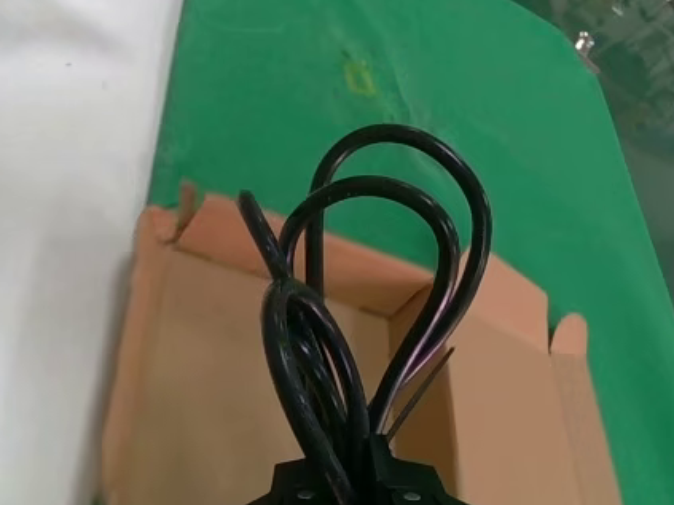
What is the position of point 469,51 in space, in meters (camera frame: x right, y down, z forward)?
(0.152, -0.233, 0.720)

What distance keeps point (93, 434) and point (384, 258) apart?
0.678 feet

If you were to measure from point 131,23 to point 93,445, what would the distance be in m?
0.315

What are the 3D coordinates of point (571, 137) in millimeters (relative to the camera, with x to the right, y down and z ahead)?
(284, -140, 765)

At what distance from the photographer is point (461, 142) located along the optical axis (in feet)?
2.054

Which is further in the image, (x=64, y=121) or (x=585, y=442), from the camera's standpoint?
(x=585, y=442)

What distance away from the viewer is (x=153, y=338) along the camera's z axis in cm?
35.8

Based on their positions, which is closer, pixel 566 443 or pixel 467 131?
pixel 566 443

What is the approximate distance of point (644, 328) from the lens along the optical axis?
0.656 metres

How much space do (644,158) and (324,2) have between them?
271.2cm

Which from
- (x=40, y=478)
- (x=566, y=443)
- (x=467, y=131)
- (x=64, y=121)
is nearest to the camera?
(x=40, y=478)

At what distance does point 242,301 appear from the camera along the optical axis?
40.2 cm

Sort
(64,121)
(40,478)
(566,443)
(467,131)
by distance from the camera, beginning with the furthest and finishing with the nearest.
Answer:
(467,131) > (566,443) > (64,121) > (40,478)

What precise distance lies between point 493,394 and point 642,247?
0.387 metres

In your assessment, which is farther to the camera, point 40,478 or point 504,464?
point 504,464

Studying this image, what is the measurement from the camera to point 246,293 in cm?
40.5

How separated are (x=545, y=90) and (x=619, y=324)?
1.028 ft

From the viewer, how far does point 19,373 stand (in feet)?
1.042

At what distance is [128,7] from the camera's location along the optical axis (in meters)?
0.472

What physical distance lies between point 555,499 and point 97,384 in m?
0.337

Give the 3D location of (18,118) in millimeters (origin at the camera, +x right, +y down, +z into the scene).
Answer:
(-201, -84, 381)

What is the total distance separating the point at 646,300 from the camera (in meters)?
0.681

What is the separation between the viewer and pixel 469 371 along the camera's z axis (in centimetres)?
43.2
